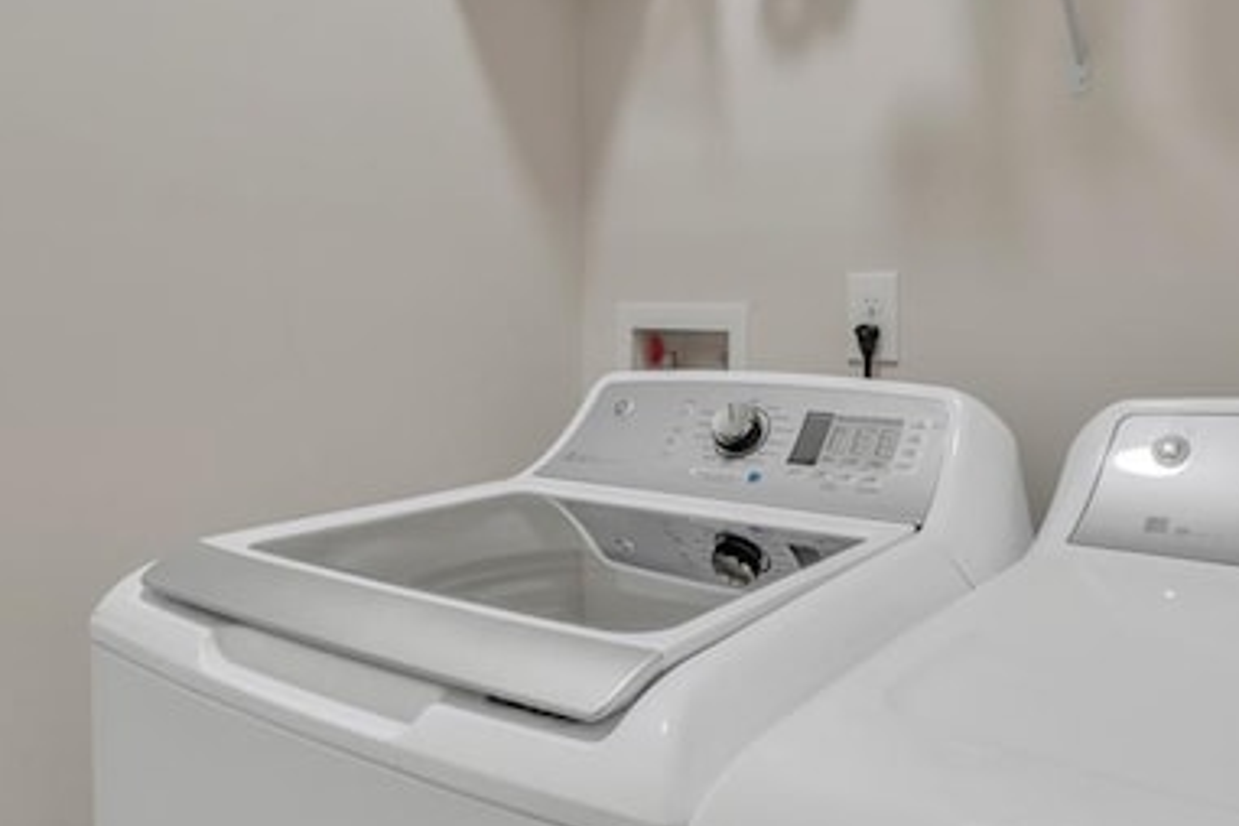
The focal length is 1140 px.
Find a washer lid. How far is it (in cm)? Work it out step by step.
Location: (512, 590)
Endpoints: (154, 590), (908, 531)
Size in pixels = sqrt((908 - 154)^2 + (590 - 531)^2) = 756 px
Physical size: about 60.4 cm
Depth = focal length * physical size / size in pixels = 1140 * 60.4 / 756 = 91.1 cm
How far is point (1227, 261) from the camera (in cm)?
121.5
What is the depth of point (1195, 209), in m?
1.231
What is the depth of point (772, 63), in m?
1.515
